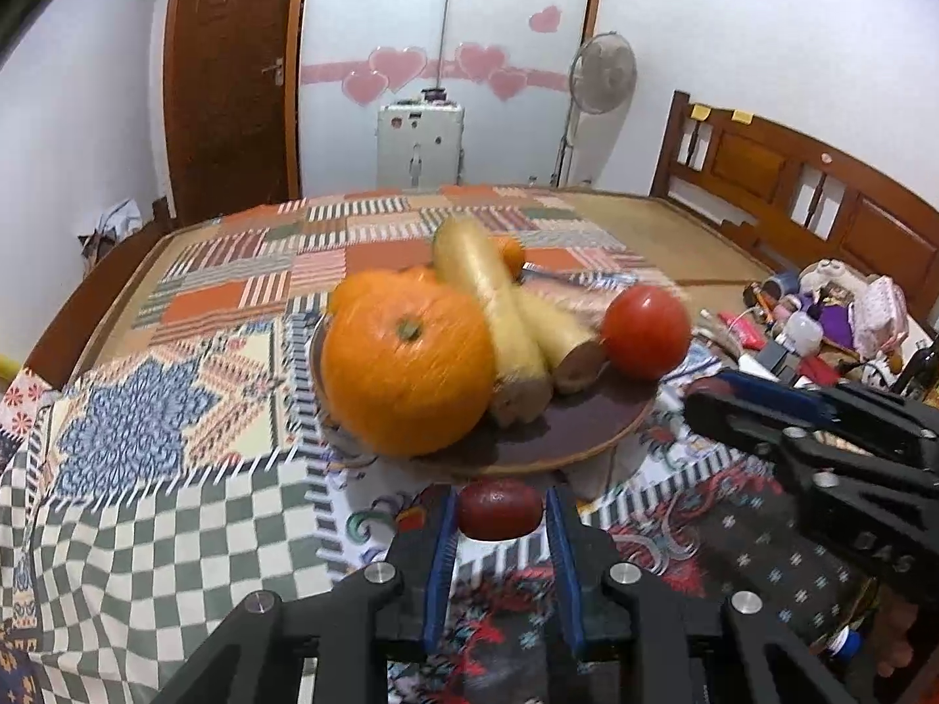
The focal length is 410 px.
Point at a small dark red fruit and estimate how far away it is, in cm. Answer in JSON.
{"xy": [499, 510], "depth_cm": 11.3}
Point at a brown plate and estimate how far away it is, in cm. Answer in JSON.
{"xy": [570, 438], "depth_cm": 18.1}
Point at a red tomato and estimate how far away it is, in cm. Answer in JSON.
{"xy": [646, 332], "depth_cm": 18.2}
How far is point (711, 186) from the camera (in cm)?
124.6
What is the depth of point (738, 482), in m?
0.192
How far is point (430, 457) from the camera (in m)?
0.156
